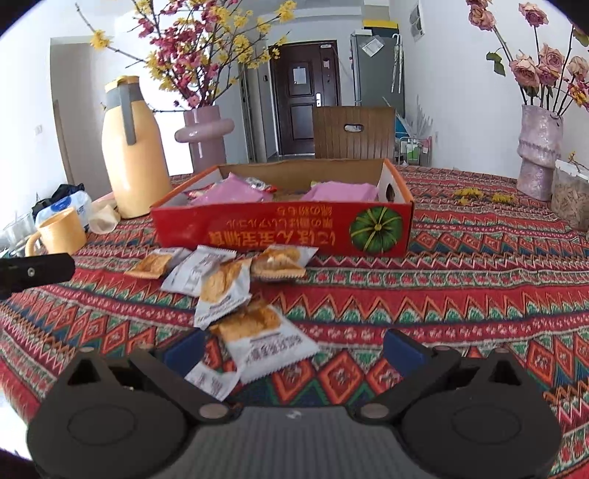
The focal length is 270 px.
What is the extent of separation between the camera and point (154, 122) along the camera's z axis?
0.467m

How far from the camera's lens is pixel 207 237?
330 millimetres

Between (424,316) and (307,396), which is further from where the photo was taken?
(424,316)

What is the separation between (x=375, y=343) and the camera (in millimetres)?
205

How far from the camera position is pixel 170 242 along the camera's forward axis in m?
0.347

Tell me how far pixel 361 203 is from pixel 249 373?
0.636 feet

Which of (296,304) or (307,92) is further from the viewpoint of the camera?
(307,92)

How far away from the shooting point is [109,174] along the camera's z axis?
18.44 inches

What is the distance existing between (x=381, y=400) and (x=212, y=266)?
0.261 meters

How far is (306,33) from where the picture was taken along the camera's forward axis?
3.351 meters

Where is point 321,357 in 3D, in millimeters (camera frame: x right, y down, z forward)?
(20, 69, 199)

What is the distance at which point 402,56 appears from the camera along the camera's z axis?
2161 millimetres

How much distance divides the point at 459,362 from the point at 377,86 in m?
3.251

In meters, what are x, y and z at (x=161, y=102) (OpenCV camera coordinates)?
(-1.496, -1.816, 2.393)

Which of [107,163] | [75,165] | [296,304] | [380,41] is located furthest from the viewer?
[75,165]

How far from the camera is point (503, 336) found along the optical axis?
185 millimetres

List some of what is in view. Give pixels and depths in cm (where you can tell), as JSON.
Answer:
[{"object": "jar", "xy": [572, 198]}, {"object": "red cardboard box", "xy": [279, 230], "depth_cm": 30.7}]

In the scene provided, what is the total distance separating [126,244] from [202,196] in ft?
0.624
